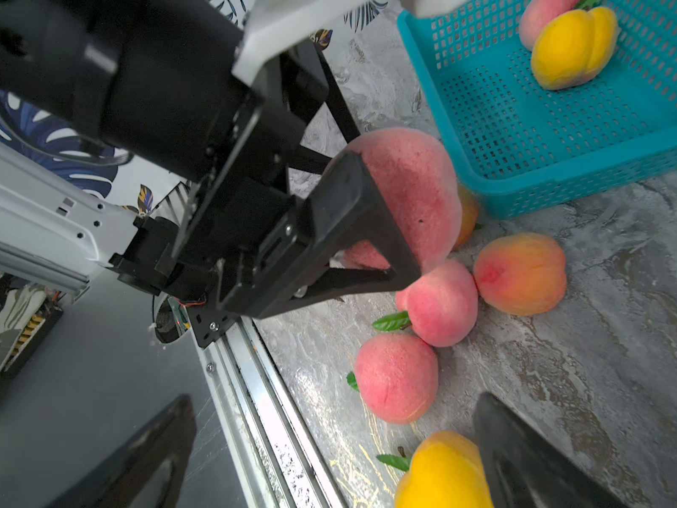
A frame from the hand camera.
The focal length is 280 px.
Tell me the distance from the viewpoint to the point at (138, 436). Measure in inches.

Estimated at 2.9 in.

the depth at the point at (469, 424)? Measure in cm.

Approximately 26.0 cm.

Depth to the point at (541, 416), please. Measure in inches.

Maybe 9.6 in.

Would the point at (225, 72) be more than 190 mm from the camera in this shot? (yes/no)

no

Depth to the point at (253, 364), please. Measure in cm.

Roughly 37.4 cm from the viewpoint.

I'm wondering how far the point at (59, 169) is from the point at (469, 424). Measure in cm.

I'd say 74.5 cm.

